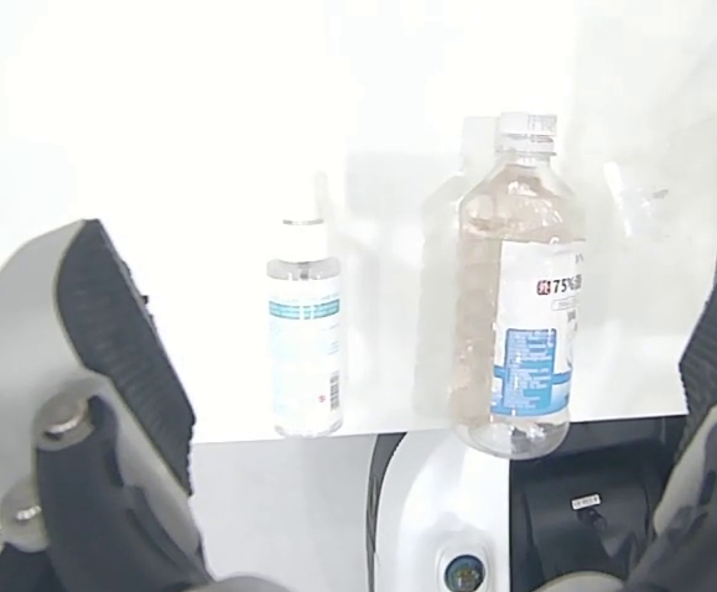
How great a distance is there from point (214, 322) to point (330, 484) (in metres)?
0.77

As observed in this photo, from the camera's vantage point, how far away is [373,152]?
0.32 m

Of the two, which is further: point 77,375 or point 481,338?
point 481,338

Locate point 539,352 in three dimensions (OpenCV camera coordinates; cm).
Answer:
(9.0, 2.8, 29.2)

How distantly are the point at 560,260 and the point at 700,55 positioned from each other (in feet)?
0.54

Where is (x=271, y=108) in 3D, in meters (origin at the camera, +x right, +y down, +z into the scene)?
(-0.046, -0.100, 0.314)

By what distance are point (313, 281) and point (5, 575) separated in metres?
0.23

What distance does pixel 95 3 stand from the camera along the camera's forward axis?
11.59 inches

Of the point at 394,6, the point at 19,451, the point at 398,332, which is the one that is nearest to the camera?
the point at 19,451

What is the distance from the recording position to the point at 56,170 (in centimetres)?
31.6

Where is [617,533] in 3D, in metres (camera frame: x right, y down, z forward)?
(0.362, 0.334, 0.820)

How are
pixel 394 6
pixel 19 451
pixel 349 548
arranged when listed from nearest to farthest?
pixel 19 451 < pixel 394 6 < pixel 349 548

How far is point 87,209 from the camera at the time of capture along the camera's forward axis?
1.059ft

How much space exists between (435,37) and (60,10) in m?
0.19

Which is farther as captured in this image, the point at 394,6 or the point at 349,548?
the point at 349,548

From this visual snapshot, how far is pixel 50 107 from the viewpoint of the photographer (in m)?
0.31

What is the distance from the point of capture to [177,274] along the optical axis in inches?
13.21

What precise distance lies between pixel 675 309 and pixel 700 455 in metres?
0.32

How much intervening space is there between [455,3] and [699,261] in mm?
221

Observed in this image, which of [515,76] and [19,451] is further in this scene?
[515,76]

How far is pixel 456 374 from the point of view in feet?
1.14

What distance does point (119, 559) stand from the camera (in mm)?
76

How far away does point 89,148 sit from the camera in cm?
31.4
